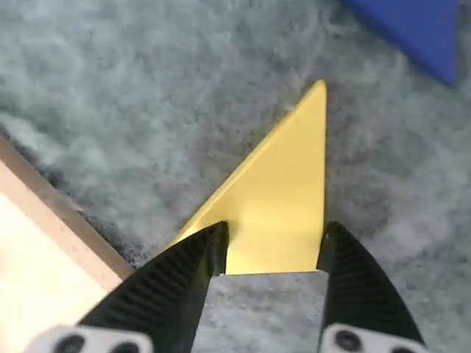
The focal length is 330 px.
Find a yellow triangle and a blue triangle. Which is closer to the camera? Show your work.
Yellow triangle: at (270, 201), depth ≈ 11.3 cm
Blue triangle: at (421, 26), depth ≈ 9.3 cm
Compare the depths: 9.3 < 11.3
Answer: blue triangle
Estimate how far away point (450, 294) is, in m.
0.13
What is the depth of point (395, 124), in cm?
10.7
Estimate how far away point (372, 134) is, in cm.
10.9
